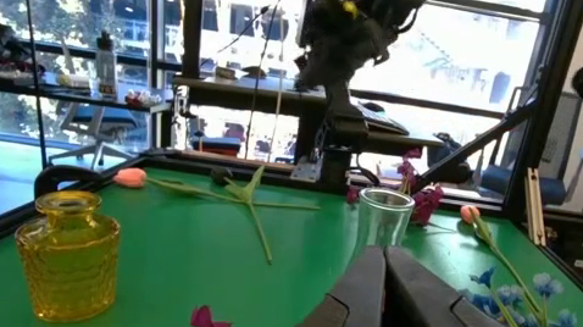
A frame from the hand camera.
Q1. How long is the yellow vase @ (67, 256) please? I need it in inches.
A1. 4 in

